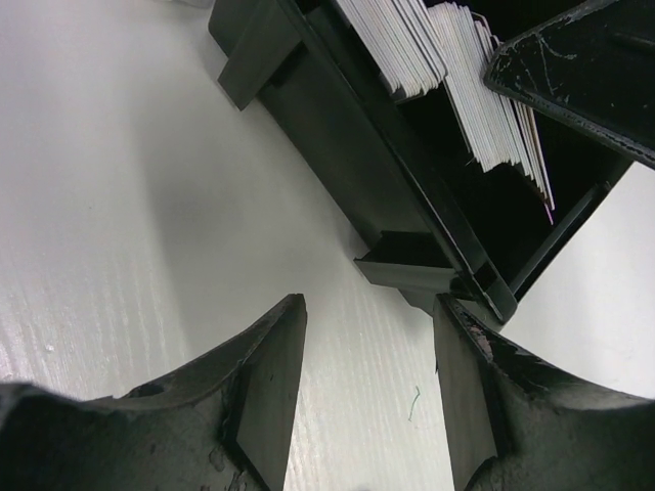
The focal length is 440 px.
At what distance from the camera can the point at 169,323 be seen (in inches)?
6.64

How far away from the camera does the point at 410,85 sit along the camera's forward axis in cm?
11.2

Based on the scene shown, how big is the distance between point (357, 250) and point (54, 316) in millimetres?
114

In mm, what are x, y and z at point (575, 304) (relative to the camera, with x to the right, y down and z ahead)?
(151, 36, 253)

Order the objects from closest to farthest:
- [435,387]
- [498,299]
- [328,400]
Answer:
[498,299] → [328,400] → [435,387]

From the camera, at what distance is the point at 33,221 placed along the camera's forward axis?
0.15 metres

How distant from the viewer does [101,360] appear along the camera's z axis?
0.16m

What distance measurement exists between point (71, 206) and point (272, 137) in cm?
7.5

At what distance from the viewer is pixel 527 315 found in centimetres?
23.7

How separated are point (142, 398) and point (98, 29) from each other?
5.58 inches

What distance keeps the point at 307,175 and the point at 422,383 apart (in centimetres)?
11.3

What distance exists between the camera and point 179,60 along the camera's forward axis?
0.554 ft

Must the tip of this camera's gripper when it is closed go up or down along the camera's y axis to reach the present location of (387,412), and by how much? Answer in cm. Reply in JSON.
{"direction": "down", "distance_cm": 5.9}

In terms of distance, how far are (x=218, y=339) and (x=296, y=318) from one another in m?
0.06

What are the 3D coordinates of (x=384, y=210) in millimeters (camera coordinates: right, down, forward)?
(21, -13, 157)

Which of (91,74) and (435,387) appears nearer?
(91,74)

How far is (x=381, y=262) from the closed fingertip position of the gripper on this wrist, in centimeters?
2.8

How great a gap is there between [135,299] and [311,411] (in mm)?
84

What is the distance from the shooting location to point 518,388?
6.7 centimetres

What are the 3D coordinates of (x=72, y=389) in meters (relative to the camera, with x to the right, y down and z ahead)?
(-0.085, 0.049, 0.158)

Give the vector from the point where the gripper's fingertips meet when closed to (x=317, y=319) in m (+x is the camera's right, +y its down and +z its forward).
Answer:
(-0.018, 0.013, 0.042)

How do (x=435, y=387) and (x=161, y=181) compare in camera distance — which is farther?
(x=435, y=387)

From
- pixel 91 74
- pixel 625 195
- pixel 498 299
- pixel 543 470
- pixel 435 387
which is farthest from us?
pixel 625 195

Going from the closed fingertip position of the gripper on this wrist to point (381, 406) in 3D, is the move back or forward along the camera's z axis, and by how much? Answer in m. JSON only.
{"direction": "forward", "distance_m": 0.054}

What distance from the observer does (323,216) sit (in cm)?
19.1

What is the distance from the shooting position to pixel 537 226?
0.19m

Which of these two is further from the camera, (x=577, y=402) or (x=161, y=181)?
(x=161, y=181)
